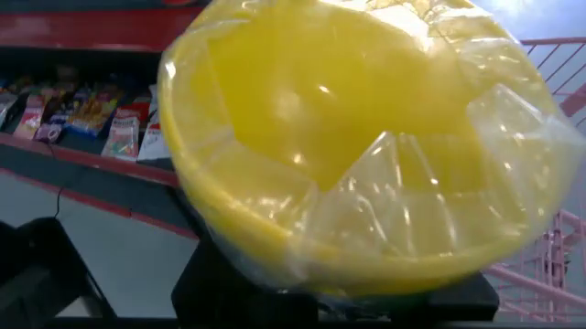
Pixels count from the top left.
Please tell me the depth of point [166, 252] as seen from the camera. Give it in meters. 1.175 m
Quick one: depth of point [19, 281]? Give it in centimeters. 45.8 cm
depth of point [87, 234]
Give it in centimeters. 129.8 cm
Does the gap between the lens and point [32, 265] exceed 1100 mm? no
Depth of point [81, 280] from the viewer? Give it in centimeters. 47.6 cm
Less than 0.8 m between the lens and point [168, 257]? no
